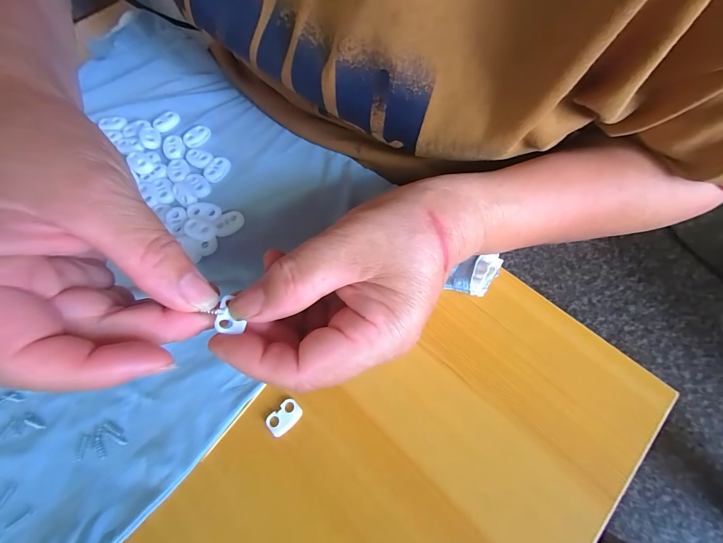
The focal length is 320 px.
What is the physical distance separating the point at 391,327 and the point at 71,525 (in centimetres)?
18.3

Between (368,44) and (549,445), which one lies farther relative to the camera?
(549,445)

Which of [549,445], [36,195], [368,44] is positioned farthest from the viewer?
[549,445]

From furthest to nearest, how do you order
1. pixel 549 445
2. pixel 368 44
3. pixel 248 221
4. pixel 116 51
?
pixel 116 51, pixel 248 221, pixel 549 445, pixel 368 44

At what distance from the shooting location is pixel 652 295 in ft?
2.409

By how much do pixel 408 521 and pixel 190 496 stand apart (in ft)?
0.355

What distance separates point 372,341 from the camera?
121 mm

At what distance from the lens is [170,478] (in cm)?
15.9

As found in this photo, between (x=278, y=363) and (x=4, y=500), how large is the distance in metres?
0.173

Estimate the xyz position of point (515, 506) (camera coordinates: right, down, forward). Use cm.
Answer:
(7.3, 11.1, 15.1)

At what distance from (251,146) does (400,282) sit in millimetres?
194

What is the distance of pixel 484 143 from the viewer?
0.161 meters

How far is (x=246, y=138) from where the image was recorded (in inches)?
10.13

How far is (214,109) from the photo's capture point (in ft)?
0.886

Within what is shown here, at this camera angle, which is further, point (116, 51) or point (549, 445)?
point (116, 51)

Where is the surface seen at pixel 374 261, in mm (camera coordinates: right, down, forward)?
(5, -4, 128)

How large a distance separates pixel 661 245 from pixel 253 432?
98.8 centimetres

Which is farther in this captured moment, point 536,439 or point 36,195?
point 536,439

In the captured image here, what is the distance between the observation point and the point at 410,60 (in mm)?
139

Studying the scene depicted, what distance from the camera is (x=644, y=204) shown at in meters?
0.191

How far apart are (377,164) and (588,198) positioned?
0.135 m

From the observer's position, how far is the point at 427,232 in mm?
132

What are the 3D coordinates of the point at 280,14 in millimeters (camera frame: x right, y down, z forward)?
(-42, -133, 165)
